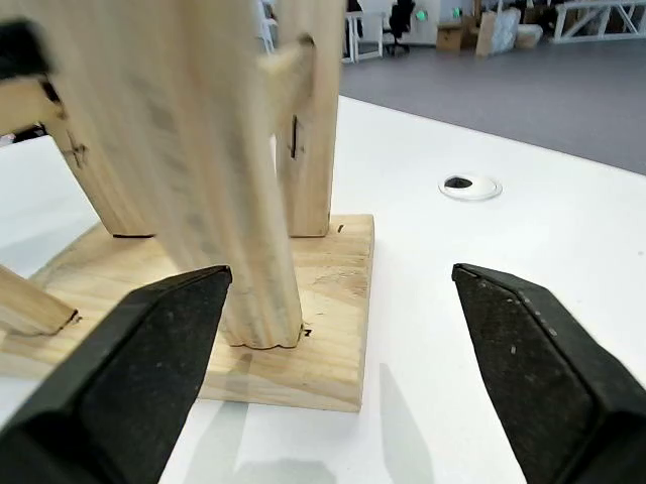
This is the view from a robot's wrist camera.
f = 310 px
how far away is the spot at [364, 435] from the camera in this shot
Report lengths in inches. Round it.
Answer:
~6 in
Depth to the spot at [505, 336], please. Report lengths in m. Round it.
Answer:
~0.07 m
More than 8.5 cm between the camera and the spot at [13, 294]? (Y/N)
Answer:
Y
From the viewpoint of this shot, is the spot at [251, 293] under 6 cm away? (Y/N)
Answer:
N
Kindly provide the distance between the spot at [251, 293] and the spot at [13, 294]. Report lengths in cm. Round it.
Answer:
~14 cm
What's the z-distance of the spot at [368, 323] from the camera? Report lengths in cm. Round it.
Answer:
~19 cm
